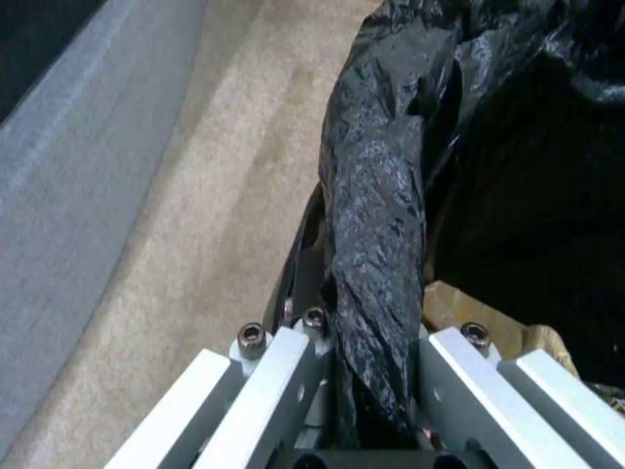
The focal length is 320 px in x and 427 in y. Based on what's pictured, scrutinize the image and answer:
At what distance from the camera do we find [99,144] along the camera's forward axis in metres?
0.373

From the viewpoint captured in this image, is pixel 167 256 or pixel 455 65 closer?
pixel 455 65

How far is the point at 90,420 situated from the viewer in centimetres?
37.8

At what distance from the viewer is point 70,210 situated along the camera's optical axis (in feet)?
1.149

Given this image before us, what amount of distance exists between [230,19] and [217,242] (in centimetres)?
40.8

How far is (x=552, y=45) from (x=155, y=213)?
495 mm

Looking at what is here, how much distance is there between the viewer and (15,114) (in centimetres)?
29.6

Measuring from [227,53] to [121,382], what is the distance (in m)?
0.483

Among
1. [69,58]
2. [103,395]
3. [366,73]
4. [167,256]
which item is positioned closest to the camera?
[366,73]

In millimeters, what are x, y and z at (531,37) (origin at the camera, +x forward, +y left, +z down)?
(144, -100, -69)

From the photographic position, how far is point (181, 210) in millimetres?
493

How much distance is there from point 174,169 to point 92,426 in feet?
0.968

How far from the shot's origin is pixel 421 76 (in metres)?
0.127

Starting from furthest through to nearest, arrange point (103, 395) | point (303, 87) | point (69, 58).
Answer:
point (303, 87) > point (103, 395) > point (69, 58)

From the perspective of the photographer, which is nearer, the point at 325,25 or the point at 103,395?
the point at 103,395

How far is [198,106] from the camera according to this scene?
0.577 m

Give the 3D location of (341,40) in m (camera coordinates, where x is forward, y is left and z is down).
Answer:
(0.663, -0.057, -0.308)

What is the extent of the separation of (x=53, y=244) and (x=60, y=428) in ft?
0.559

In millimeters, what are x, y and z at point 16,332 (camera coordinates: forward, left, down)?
(320, 302, 73)

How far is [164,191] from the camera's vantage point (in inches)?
19.88

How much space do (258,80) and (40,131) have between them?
1.212ft

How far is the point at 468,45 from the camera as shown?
0.467 feet

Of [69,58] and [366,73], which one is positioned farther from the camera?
[69,58]
